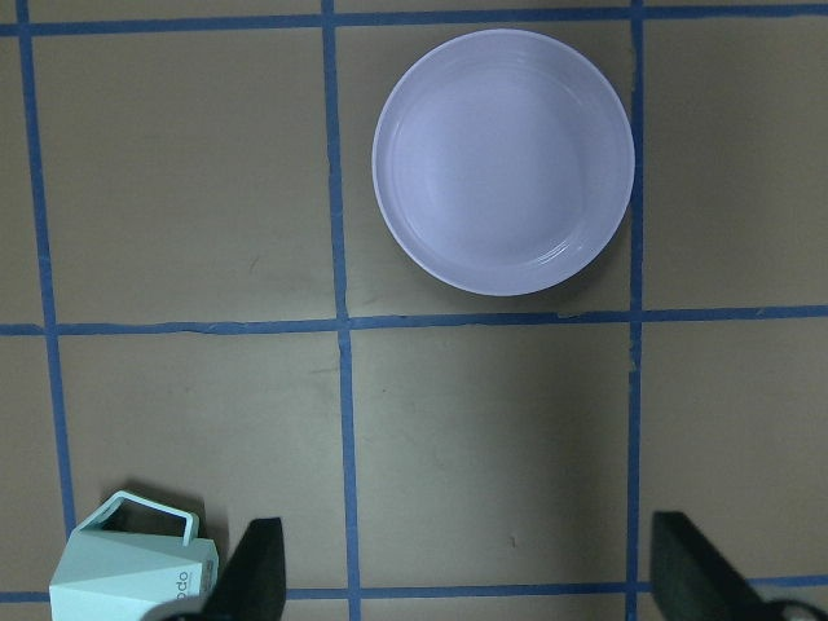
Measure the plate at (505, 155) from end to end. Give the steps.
Actual size ~ 19.9 cm
Endpoints: (444, 279), (562, 43)
Size in pixels = sqrt((562 - 444)**2 + (279 - 43)**2) = 264 px
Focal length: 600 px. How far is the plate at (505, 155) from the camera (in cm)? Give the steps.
Depth = focal length * actual size / size in pixels = 600 * 19.9 / 264 = 45.2 cm
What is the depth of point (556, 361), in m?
0.504
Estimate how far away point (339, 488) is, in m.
0.515
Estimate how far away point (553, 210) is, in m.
0.483
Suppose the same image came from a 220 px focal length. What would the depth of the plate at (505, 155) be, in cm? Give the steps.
Depth = focal length * actual size / size in pixels = 220 * 19.9 / 264 = 16.6 cm
